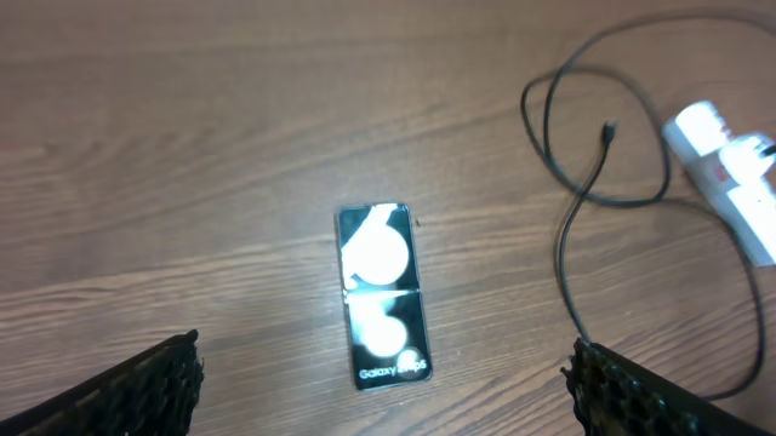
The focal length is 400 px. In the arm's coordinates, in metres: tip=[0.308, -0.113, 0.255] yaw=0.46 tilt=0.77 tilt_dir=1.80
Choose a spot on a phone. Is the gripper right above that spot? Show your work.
Phone: at (378, 267)
Spot straight below the gripper: (319, 339)
Error right in the picture ≈ 0.051 m
Error up in the picture ≈ 0.065 m
Picture right, in the arm's axes = (cos(yaw), sin(yaw)) = (cos(0.46), sin(0.46)) = (0.896, 0.444)
Picture up, in the arm's axes = (-sin(yaw), cos(yaw)) = (-0.444, 0.896)
Move = error right · picture right + error up · picture up = 0.051 · (0.896, 0.444) + 0.065 · (-0.444, 0.896) = (0.017, 0.081) m
Target = tip + move = (0.308, -0.113) + (0.017, 0.081) = (0.325, -0.032) m
Distance to move = √(0.017² + 0.081²) = 0.083 m
Lined up (within 0.02 m)? 0.083 ≥ 0.02, so no
